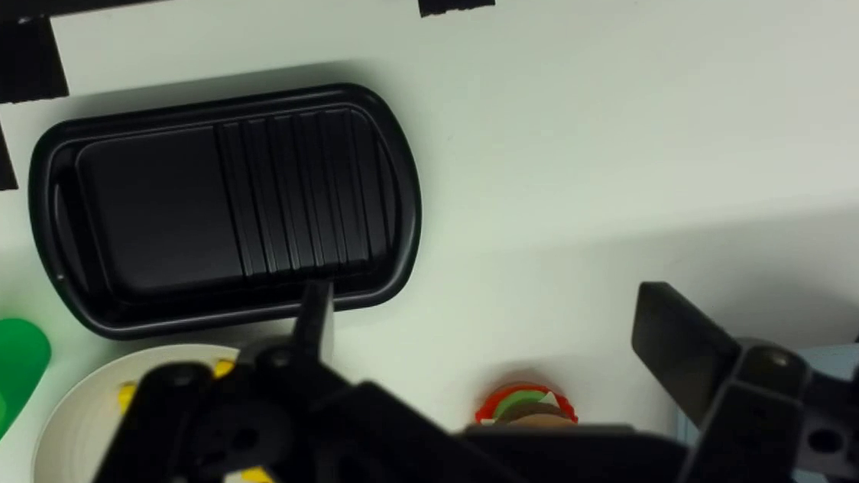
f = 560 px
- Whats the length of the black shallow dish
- Somewhere around 257 mm.
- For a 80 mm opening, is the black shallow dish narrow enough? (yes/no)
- no
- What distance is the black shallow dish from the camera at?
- Maybe 398 mm.
